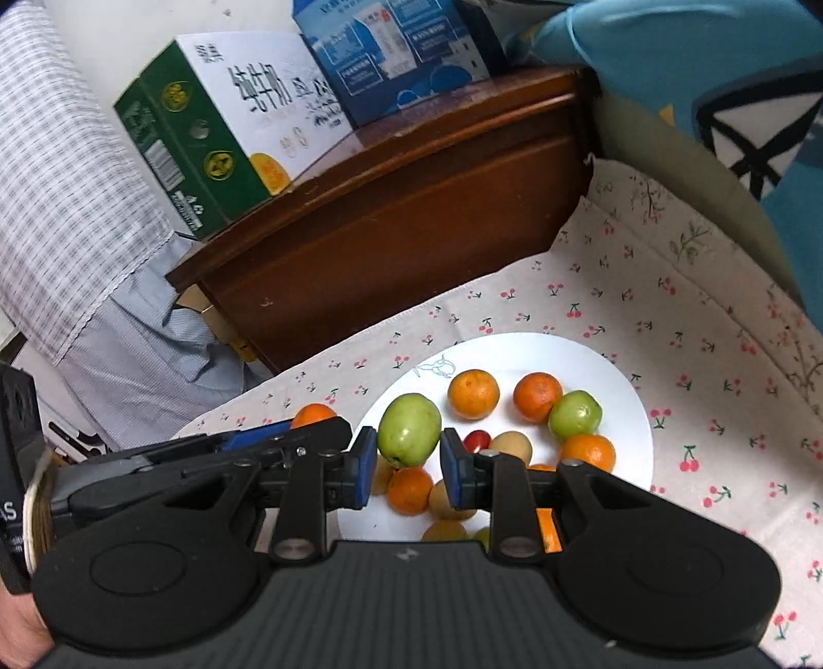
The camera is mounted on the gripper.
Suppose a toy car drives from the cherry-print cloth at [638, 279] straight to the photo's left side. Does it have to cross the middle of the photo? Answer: yes
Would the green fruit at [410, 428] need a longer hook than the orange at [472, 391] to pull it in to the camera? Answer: no
